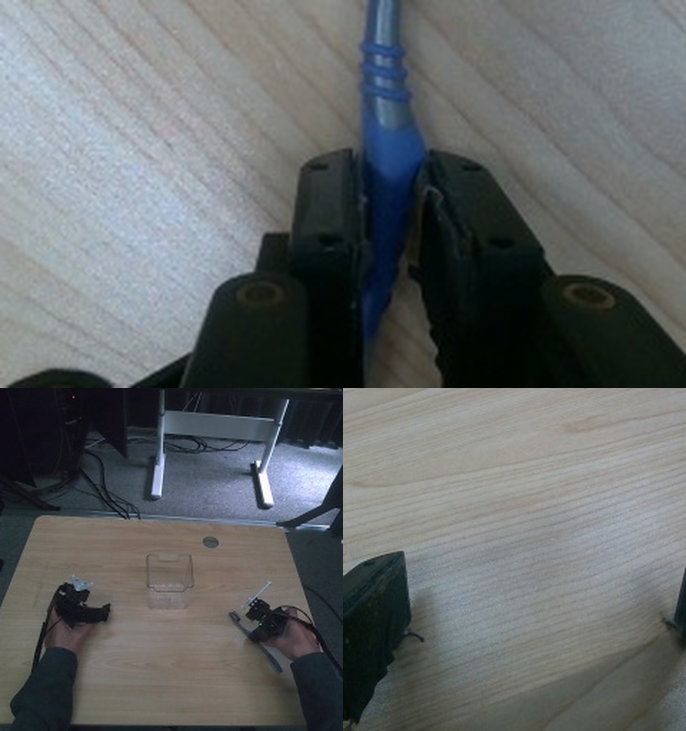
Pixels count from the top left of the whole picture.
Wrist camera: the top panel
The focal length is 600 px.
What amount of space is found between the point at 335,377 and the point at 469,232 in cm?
2.6

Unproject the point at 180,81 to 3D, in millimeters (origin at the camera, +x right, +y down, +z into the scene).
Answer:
(-29, -20, 107)

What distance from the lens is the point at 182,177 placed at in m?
0.11

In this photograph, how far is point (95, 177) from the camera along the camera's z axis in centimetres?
10.9

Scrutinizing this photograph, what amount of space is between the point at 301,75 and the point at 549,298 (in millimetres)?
59

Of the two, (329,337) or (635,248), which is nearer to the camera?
(329,337)

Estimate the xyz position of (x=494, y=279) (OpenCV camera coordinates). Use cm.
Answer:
(1.8, 1.0, 7.3)

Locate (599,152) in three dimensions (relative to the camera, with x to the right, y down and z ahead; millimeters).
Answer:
(48, -8, 113)

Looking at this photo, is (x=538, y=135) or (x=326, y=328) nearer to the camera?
(x=326, y=328)

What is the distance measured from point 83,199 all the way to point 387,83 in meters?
0.06

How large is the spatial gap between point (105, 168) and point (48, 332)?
0.111 feet

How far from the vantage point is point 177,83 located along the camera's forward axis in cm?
10.7

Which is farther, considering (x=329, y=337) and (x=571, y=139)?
(x=571, y=139)

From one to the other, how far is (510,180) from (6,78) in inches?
3.70

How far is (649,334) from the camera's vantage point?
0.07 m

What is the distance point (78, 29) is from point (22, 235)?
0.130 feet

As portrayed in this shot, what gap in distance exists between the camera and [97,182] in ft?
0.36

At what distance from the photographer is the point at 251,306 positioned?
0.232 ft

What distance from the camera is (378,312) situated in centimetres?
9.4

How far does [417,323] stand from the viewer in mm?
115

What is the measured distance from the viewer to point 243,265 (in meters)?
0.11
